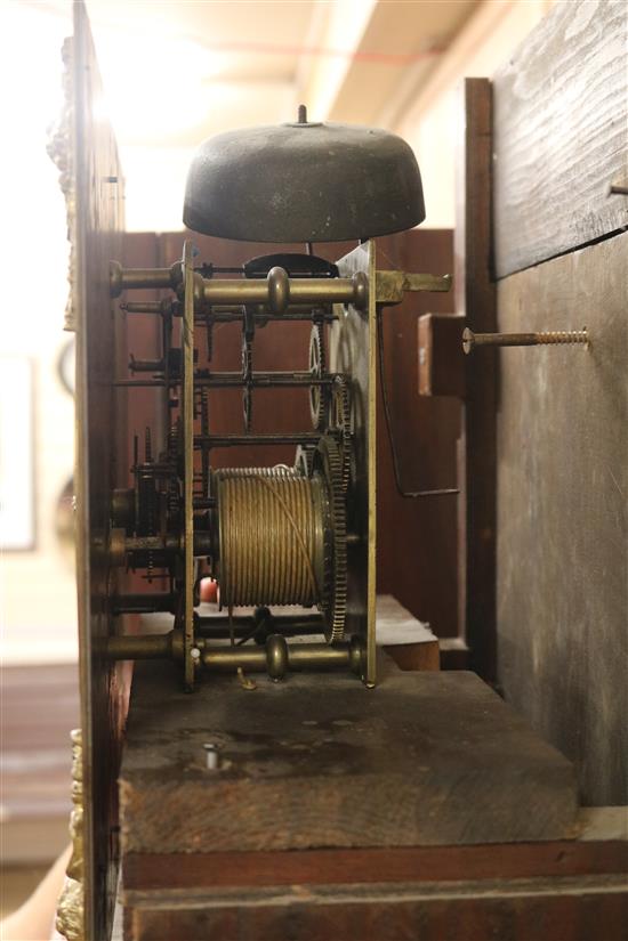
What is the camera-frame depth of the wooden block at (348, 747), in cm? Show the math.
Edges: (122, 761), (569, 761)
Physical size parallel to the image plane ≈ 13.7 cm
Apparent size = 569 - 122 = 447 px
Focal length ≈ 1260 px
Distance = focal length × physical size / apparent size = 1260 × 13.7 / 447 = 38.6 cm
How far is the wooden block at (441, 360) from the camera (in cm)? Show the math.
Edges: (441, 314), (440, 397)
Physical size parallel to the image plane ≈ 4.3 cm
Apparent size = √((441 - 440)² + (397 - 314)²) = 83 px
Distance = focal length × physical size / apparent size = 1260 × 4.3 / 83 = 65.3 cm
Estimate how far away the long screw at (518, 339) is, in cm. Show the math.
Edges: (461, 340), (590, 340)
Physical size parallel to the image plane ≈ 5.3 cm
Apparent size = 590 - 461 = 129 px
Distance = focal length × physical size / apparent size = 1260 × 5.3 / 129 = 51.8 cm
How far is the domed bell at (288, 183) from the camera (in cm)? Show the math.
Edges: (186, 177), (421, 177)
Physical size parallel to the image plane ≈ 9.9 cm
Apparent size = 421 - 186 = 235 px
Distance = focal length × physical size / apparent size = 1260 × 9.9 / 235 = 53.1 cm
